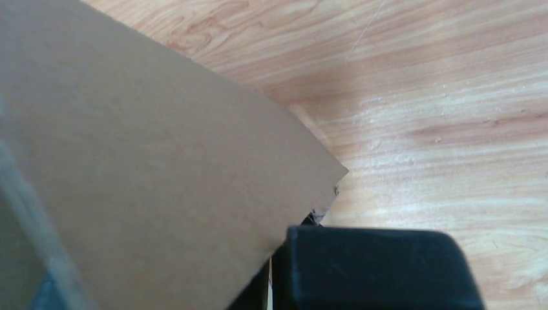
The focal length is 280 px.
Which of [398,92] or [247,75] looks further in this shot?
[247,75]

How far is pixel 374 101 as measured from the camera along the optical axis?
0.614ft

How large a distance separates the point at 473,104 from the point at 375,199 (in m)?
0.085

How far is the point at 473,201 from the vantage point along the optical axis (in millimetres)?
177

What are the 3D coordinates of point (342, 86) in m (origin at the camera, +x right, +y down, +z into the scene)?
(0.049, -0.046, 0.192)

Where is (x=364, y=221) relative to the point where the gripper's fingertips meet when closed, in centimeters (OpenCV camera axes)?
(7.2, 3.0, 4.7)

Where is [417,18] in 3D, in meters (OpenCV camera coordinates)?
(0.094, -0.086, 0.176)

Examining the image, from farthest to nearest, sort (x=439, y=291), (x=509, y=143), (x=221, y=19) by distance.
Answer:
(x=221, y=19)
(x=509, y=143)
(x=439, y=291)

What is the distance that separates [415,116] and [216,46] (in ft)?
0.499

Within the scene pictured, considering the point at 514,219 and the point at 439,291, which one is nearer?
the point at 439,291

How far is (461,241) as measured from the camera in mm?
180

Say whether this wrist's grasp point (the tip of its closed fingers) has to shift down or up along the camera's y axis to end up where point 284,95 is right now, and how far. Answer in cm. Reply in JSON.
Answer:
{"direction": "up", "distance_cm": 6.0}

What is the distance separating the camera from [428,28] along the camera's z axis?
175 mm

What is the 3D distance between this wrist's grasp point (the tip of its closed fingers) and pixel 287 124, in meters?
0.042

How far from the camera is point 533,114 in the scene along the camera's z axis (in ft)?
0.538

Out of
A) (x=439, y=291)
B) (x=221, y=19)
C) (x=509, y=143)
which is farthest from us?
(x=221, y=19)

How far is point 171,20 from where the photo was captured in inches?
8.75

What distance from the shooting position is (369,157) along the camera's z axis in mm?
191

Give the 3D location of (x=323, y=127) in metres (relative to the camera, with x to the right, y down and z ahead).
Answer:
(0.037, -0.018, 0.198)

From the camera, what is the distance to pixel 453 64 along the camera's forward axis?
17.3cm

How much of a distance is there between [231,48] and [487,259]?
0.751 feet

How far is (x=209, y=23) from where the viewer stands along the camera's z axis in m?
0.214

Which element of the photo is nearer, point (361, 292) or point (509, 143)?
point (361, 292)

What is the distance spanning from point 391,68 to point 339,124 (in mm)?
49

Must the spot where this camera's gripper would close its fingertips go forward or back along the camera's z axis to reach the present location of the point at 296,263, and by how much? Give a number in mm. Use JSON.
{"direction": "back", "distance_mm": 117}

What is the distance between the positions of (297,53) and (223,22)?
0.064 meters

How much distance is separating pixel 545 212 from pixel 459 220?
0.150ft
